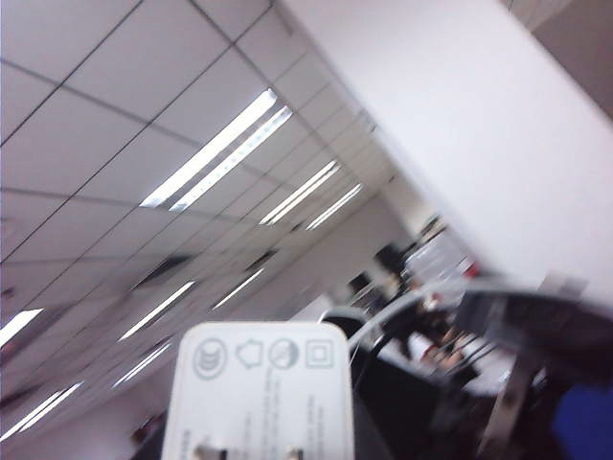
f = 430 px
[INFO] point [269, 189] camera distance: 4.20 metres
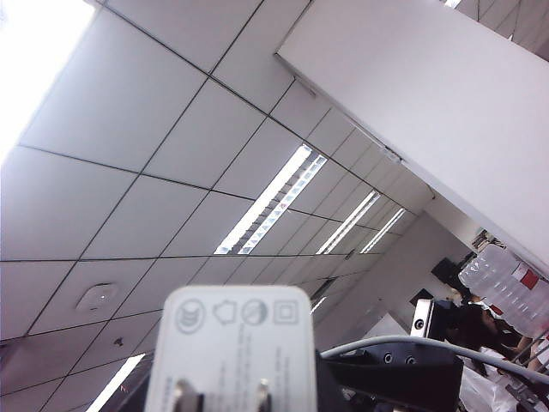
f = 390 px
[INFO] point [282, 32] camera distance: 1.94 metres
